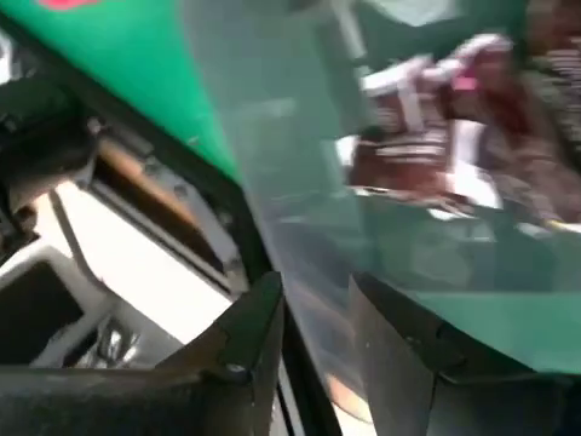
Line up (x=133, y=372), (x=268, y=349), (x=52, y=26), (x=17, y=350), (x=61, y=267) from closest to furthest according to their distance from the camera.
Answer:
(x=133, y=372)
(x=268, y=349)
(x=52, y=26)
(x=17, y=350)
(x=61, y=267)

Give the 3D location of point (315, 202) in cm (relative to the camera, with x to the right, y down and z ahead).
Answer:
(1.4, -0.8, 22.2)

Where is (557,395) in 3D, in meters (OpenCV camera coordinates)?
(0.024, 0.016, 0.036)

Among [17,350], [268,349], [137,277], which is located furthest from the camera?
[17,350]

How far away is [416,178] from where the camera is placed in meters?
0.173

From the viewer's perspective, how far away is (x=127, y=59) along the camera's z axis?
21.7cm

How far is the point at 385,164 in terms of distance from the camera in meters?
0.178

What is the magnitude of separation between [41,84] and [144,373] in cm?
21.1

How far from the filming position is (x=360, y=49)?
171mm

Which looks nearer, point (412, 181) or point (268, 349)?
point (268, 349)

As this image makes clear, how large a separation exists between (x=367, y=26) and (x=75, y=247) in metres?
0.274

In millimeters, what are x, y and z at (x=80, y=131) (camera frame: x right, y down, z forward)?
(-116, -48, 209)

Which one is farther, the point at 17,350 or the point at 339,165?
the point at 17,350

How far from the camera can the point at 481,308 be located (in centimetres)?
22.6

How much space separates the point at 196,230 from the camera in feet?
0.839

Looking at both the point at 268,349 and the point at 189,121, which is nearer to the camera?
the point at 268,349

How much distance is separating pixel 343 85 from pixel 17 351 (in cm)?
217.9

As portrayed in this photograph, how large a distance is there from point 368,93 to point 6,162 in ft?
0.575

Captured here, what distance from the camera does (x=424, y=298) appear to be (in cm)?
23.5

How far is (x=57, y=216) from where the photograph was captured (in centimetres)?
28.8

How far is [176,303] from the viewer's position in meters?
0.314

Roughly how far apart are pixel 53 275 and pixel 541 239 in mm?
2275

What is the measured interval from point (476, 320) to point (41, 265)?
2.240 m
